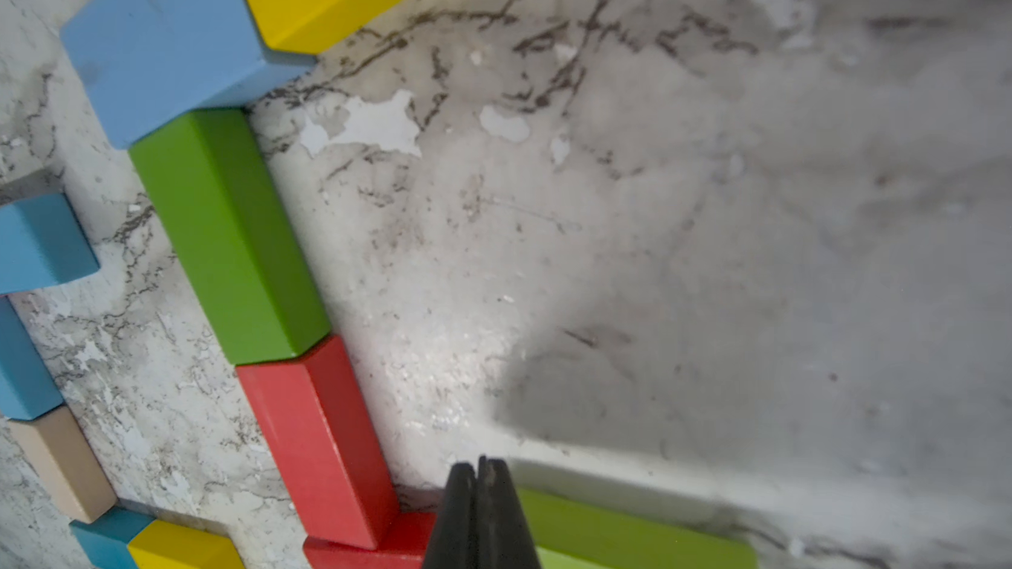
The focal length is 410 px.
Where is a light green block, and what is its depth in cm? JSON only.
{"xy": [200, 167], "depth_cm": 9.6}
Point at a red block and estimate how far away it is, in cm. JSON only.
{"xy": [305, 398], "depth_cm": 11.0}
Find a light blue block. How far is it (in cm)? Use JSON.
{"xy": [168, 51], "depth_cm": 8.8}
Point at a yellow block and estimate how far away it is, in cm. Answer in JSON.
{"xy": [188, 562], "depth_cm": 18.1}
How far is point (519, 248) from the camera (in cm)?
8.9
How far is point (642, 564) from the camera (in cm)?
8.8
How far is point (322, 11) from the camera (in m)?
0.073
